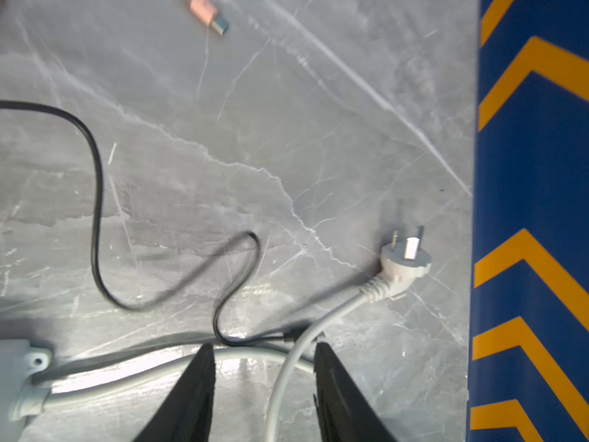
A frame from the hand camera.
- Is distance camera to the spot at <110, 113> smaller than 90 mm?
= no
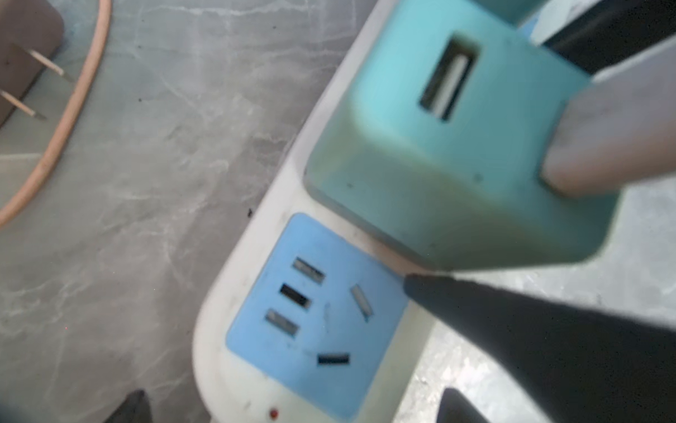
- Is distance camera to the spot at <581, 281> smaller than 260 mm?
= yes
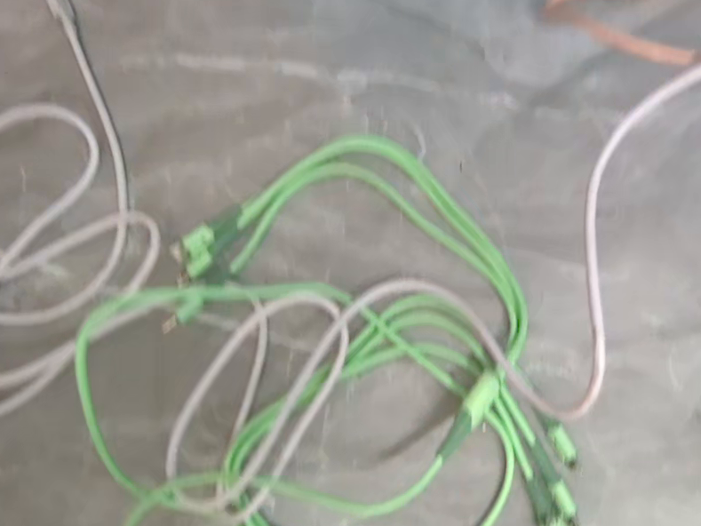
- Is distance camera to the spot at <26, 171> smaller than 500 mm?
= yes
